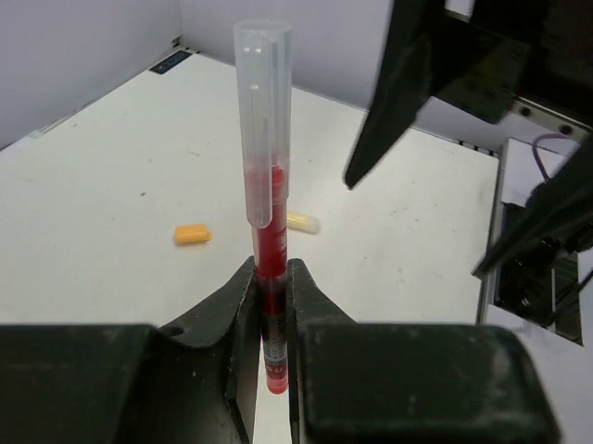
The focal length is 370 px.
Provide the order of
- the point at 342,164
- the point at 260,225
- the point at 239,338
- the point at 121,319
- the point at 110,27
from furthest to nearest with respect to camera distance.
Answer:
1. the point at 110,27
2. the point at 342,164
3. the point at 121,319
4. the point at 260,225
5. the point at 239,338

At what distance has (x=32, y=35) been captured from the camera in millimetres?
544

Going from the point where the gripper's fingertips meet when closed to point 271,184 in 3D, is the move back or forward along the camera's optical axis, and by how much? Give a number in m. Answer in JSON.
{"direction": "back", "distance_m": 0.057}

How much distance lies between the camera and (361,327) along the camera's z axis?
0.113 feet

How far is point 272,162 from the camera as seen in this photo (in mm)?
88

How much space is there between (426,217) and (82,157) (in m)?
0.536

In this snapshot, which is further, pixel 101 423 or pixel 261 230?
pixel 261 230

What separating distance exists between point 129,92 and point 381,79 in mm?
638

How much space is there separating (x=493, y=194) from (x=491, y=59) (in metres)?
0.504

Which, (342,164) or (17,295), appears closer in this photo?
(17,295)

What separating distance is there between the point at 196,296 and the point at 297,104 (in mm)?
440

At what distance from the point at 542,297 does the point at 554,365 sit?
0.298 ft

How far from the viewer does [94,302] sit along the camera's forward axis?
416 millimetres

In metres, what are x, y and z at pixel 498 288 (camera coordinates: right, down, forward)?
(0.278, 0.084, 0.482)

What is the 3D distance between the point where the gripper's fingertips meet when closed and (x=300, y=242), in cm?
35.1

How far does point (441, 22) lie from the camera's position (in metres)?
0.161

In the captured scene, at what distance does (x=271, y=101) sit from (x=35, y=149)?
0.625m

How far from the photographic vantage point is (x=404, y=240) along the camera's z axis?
0.520 m

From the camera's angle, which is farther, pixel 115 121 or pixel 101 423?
pixel 115 121

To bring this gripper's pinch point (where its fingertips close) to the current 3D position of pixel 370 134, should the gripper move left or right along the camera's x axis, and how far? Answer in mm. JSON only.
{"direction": "right", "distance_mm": 44}

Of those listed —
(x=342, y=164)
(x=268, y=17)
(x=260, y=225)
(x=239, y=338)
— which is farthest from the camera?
(x=268, y=17)

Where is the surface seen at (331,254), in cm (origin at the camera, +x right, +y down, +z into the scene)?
(5.6, 4.0, 49.3)

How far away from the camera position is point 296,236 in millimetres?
506

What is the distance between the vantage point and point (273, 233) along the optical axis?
0.102 meters

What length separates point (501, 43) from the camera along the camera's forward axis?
0.513 ft

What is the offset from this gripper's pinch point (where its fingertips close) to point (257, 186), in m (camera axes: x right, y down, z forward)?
(-0.003, -0.027, -0.057)

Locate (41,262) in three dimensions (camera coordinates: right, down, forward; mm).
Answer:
(-303, 45, 439)
